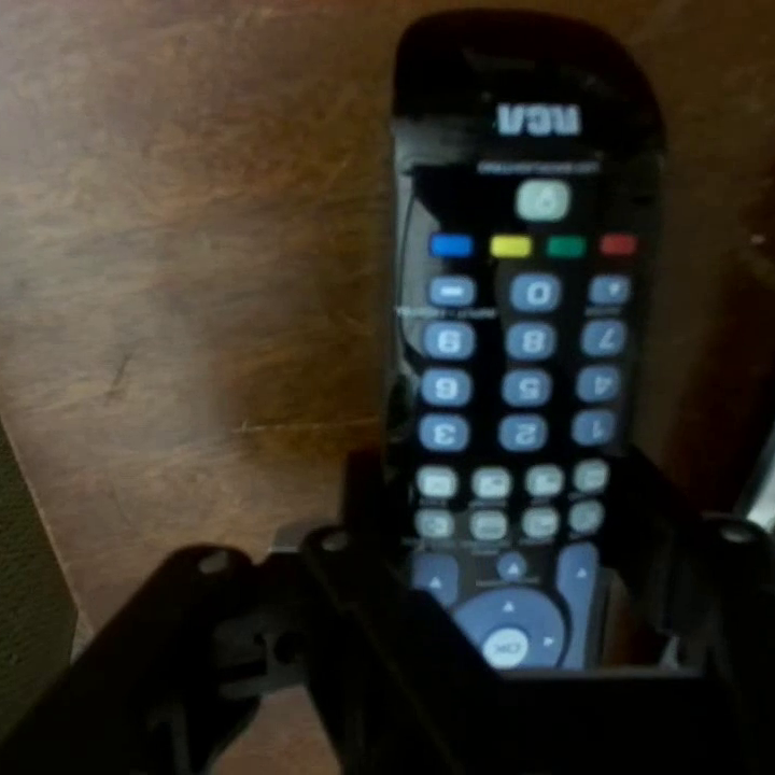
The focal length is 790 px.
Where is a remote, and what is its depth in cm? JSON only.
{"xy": [530, 143], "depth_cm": 12.7}
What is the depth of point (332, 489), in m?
0.179
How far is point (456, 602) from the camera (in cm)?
15.2
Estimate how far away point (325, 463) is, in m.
0.177
